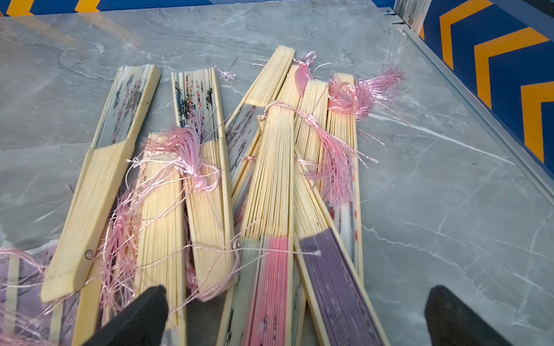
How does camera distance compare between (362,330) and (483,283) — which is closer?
(362,330)

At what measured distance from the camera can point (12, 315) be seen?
15.9 centimetres

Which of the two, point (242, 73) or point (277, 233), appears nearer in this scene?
point (277, 233)

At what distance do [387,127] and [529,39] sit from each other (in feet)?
0.65

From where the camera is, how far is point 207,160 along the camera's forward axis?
0.635 feet

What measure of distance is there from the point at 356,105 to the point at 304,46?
0.12m

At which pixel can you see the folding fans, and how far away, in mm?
[273, 184], 172 mm

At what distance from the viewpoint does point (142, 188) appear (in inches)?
7.14

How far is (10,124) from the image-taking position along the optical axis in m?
0.25

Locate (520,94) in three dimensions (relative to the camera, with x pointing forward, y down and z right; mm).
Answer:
(278, -84, 279)

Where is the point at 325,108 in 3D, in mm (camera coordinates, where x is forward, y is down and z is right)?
(231, -54, 44)

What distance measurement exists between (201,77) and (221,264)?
0.18 m

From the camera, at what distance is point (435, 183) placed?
20.1 cm

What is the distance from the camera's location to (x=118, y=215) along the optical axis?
179mm

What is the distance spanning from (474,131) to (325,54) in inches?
6.93

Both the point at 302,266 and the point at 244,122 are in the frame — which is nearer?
the point at 302,266

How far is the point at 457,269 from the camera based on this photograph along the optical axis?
0.544 ft

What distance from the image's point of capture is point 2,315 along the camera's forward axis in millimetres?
157
